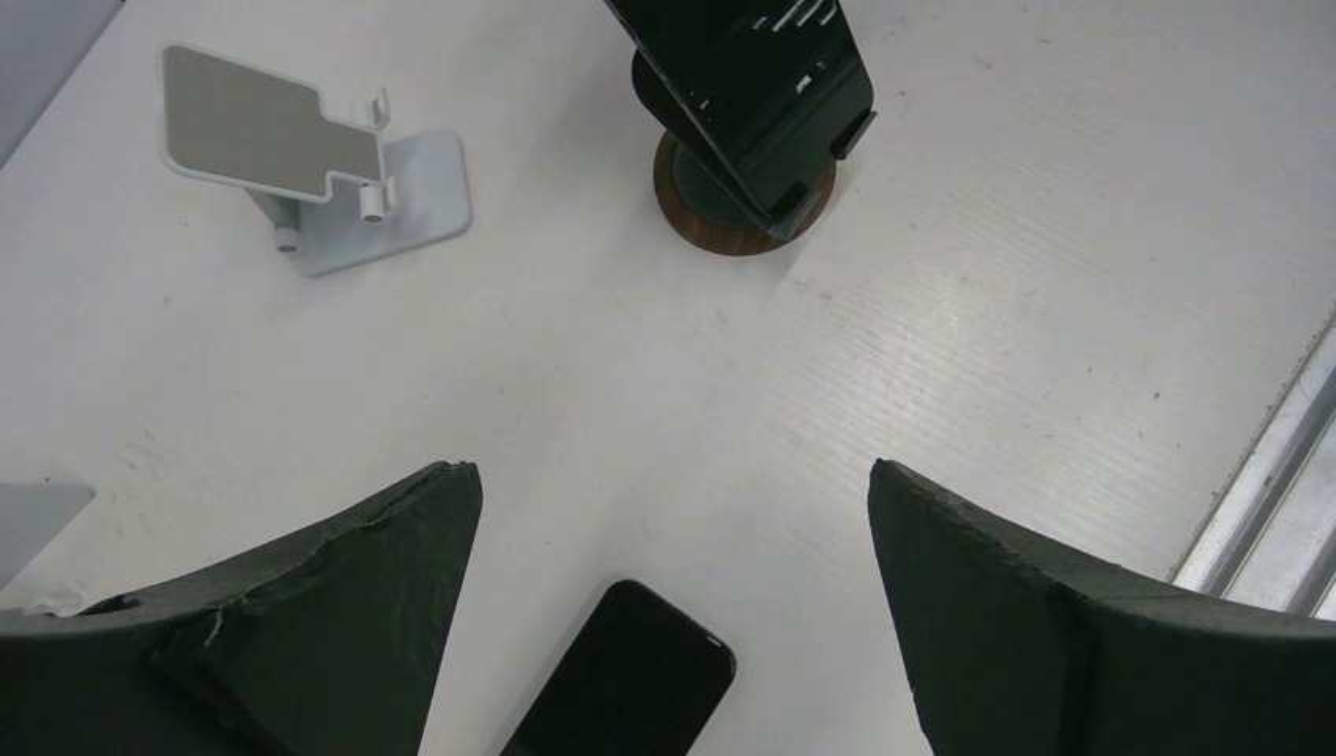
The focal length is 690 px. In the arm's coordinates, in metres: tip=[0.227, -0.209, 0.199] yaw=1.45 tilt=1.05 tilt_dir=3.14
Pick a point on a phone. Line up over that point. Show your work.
Phone: at (632, 692)
Spot straight below the gripper: (751, 483)
Error right in the picture ~ -0.055 m
Error up in the picture ~ -0.095 m
Picture right, in the arm's axes = (cos(yaw), sin(yaw)) = (cos(1.45), sin(1.45)) = (0.121, 0.993)
Picture up, in the arm's axes = (-sin(yaw), cos(yaw)) = (-0.993, 0.121)
Move = error right * picture right + error up * picture up = -0.055 * (0.121, 0.993) + (-0.095) * (-0.993, 0.121) = (0.088, -0.066) m
Target = tip + move = (0.227, -0.209) + (0.088, -0.066) = (0.315, -0.275) m
Distance to move = sqrt(0.088**2 + (-0.066)**2) = 0.110 m
Lined up before the move (within 0.02 m)? 0.110 >= 0.02, so no
